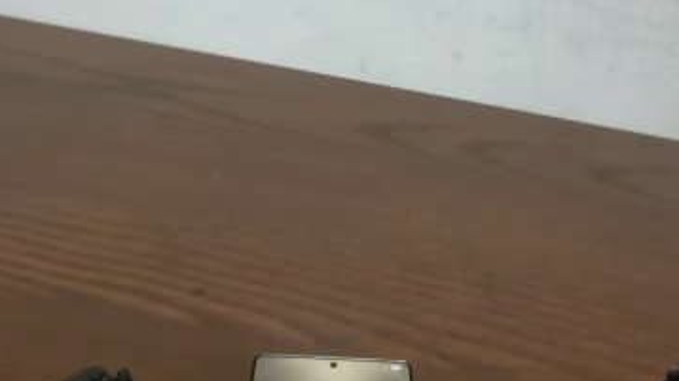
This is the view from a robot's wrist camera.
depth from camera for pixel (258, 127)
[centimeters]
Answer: The depth is 50.9 centimeters.
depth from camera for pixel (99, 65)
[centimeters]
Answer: The depth is 57.3 centimeters.
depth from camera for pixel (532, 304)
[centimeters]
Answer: The depth is 36.4 centimeters.
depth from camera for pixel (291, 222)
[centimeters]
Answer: The depth is 40.6 centimeters.
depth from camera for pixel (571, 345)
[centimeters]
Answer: The depth is 33.7 centimeters.
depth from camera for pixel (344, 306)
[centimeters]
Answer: The depth is 34.7 centimeters.
